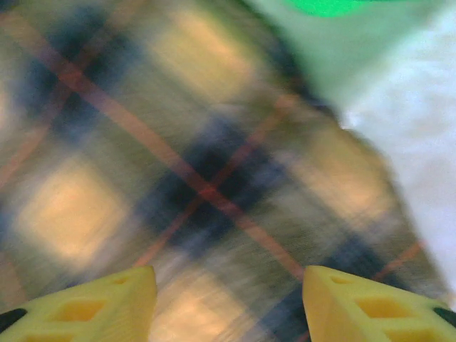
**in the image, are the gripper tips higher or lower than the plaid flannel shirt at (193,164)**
lower

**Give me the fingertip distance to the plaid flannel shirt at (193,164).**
8cm

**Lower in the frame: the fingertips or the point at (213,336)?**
the point at (213,336)

